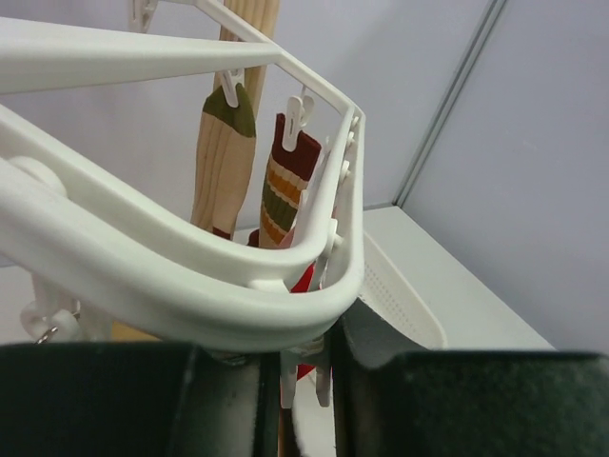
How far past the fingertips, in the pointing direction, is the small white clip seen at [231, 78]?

9.6 inches

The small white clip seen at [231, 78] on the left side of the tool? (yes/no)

yes

